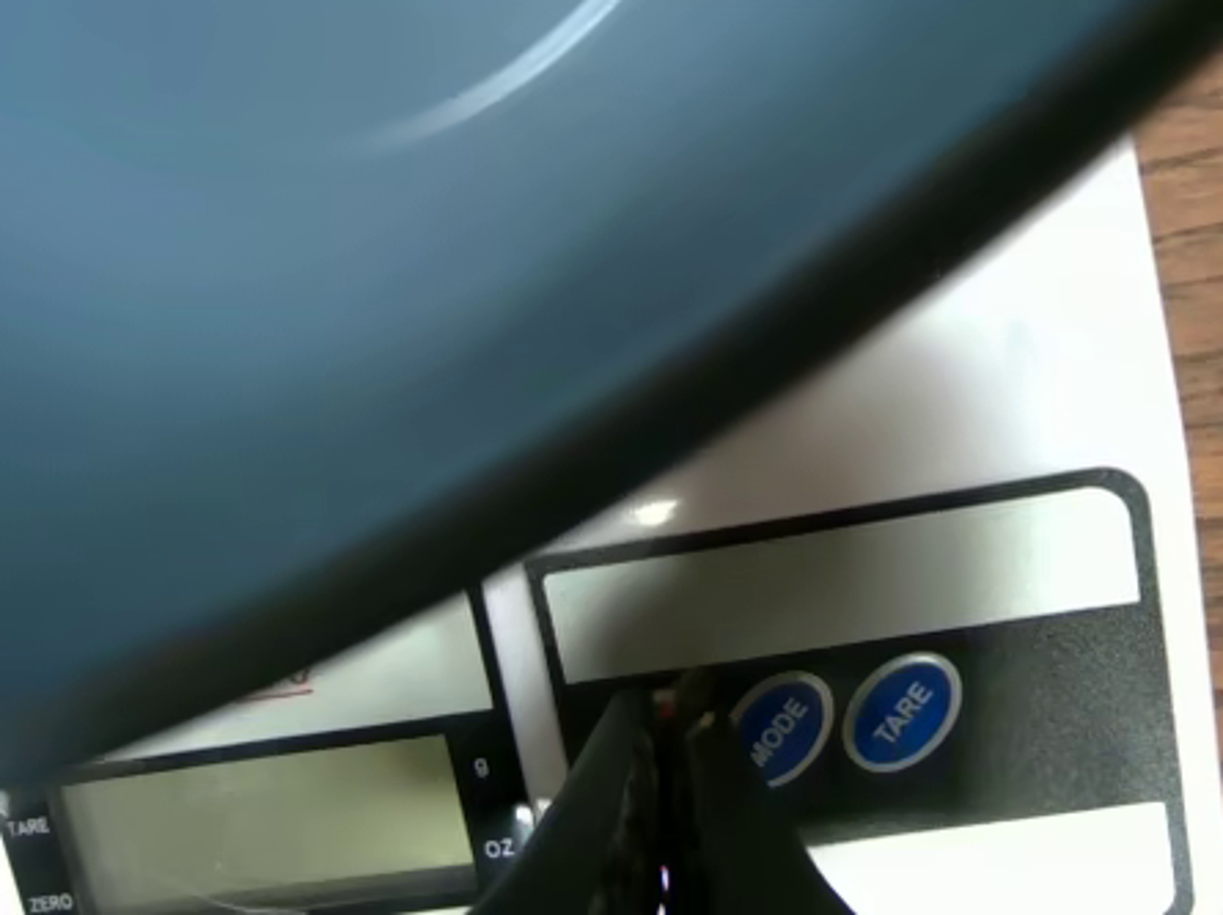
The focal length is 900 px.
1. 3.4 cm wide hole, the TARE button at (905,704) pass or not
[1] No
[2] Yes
[2]
